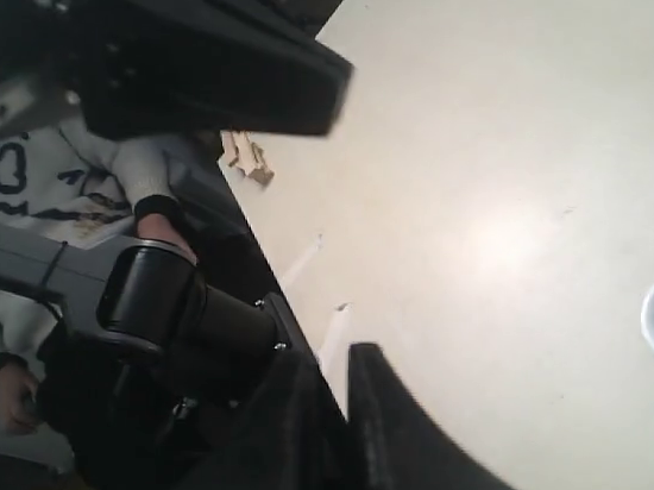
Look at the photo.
How far does the white shirt located at x=54, y=184 lie from the point of view of this shot (inches)?
47.5 inches
Which is closest to the camera between the point at x=175, y=176 and the point at x=542, y=37?
The point at x=542, y=37
Please report the distance between the lens and the point at x=547, y=70. (Unit: inches)
19.7 inches
How far is the point at x=542, y=37 away from the white shirt located at x=54, y=184 (inches)?
40.1 inches
What's the depth of the point at x=188, y=151 in this frame (inches)?
54.3 inches
I'd like the distance from the camera to the point at x=551, y=444. (Unit: inches)
13.7 inches
